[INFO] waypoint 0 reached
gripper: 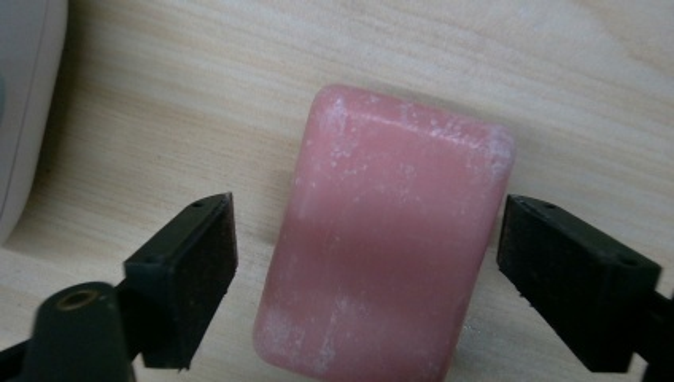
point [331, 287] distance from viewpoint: 0.086 m
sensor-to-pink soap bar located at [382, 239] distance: 0.085 m
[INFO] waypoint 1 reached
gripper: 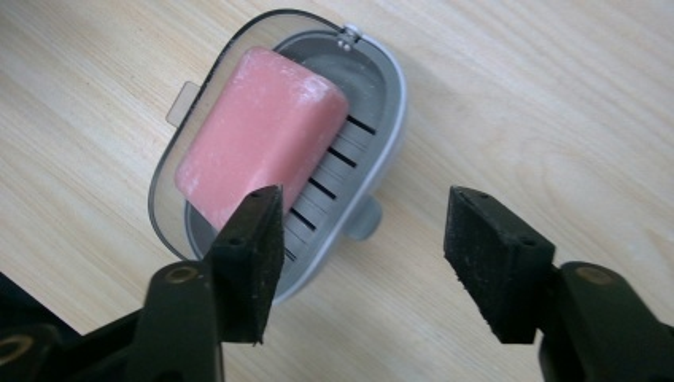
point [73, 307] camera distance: 0.218 m
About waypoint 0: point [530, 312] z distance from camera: 0.111 m
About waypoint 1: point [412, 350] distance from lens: 0.201 m
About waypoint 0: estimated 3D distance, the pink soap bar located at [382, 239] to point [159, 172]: 0.082 m
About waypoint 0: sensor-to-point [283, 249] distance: 0.088 m
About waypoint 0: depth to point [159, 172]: 0.119 m
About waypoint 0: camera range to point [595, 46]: 0.105 m
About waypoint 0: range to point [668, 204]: 0.105 m
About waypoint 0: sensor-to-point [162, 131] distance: 0.118 m
